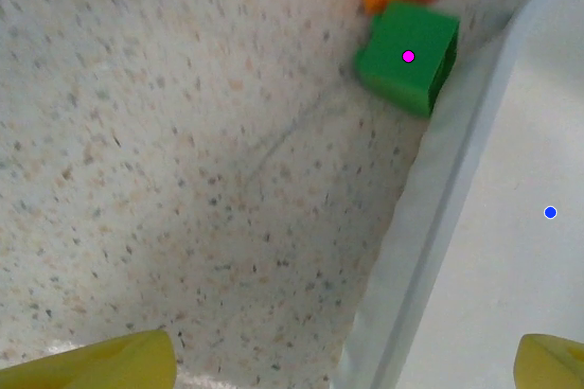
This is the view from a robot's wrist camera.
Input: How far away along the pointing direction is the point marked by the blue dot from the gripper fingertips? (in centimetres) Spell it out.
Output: twelve centimetres
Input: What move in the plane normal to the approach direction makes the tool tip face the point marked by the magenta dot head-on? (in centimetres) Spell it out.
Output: right: two centimetres, up: five centimetres
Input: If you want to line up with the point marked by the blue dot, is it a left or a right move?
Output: right
